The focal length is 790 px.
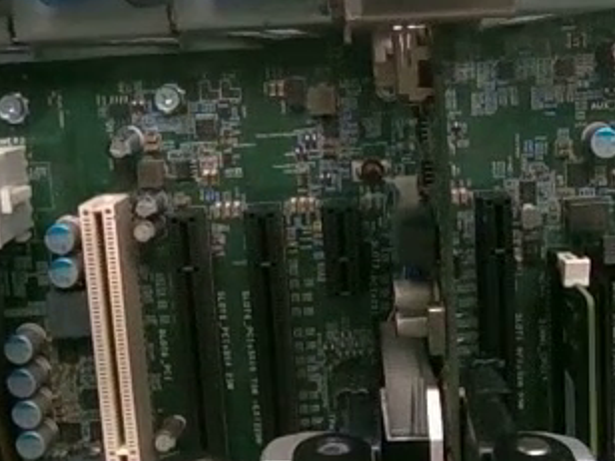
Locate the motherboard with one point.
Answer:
[290,258]

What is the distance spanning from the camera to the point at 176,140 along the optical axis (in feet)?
0.699

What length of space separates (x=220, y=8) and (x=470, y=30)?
11.8 centimetres

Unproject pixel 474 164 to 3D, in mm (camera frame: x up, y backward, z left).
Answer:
(18, -208, -45)

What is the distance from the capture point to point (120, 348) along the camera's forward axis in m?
0.213

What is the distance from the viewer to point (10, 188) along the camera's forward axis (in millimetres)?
204

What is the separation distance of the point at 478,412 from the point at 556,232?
3.73 inches

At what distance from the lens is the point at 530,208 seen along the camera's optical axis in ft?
0.685

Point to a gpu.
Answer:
[412,318]

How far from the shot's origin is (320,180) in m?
0.212

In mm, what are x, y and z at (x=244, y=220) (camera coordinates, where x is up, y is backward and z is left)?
(3, -209, 16)

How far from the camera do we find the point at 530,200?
20.9cm

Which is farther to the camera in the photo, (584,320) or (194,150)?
(194,150)

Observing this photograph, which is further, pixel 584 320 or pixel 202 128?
pixel 202 128

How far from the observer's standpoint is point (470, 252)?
8.36 inches

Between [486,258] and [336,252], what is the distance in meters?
0.040

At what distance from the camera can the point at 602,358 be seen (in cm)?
21.2

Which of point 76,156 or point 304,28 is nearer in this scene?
point 304,28

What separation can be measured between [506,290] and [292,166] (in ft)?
0.216
